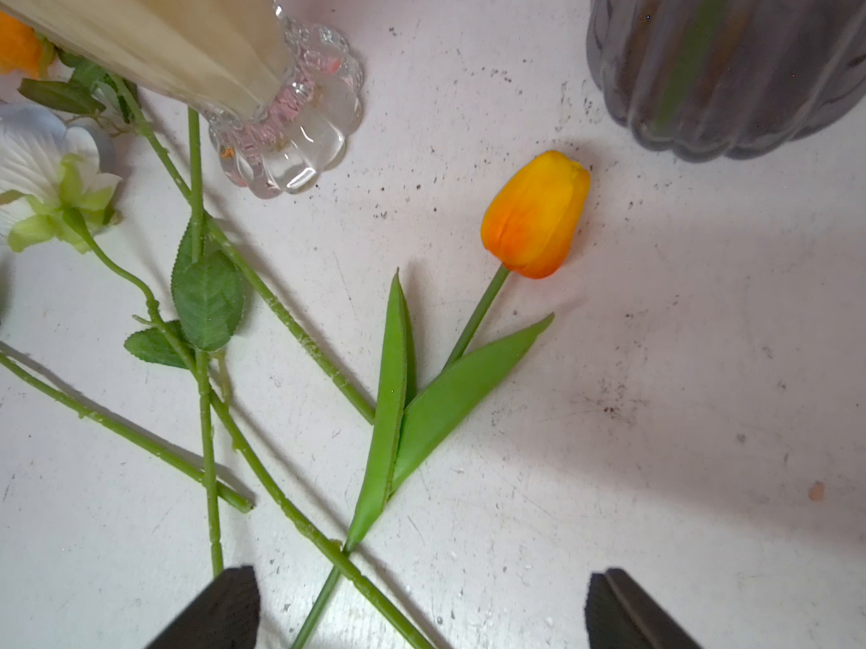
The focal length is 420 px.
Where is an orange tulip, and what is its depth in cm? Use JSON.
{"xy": [533, 215], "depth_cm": 15.9}
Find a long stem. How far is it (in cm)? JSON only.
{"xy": [234, 499], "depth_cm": 21.3}
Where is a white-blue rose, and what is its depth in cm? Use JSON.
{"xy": [19, 165], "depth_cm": 22.8}
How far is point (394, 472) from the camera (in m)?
0.185
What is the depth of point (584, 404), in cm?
17.4
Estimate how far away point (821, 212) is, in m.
0.156
